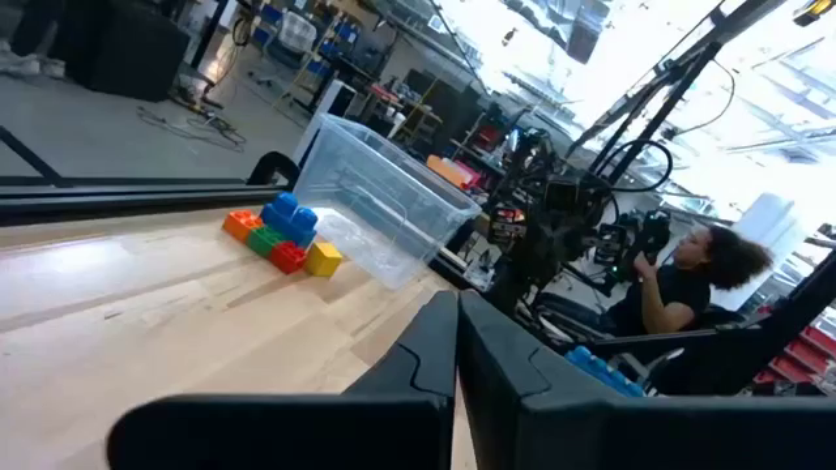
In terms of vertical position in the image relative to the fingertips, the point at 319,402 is further down.
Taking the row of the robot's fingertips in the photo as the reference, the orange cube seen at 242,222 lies above it.
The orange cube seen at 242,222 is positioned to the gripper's left.
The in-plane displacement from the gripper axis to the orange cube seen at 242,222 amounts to 21.4 cm to the left and 9.1 cm down.
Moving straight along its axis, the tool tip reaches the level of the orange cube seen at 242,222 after 36.0 cm.
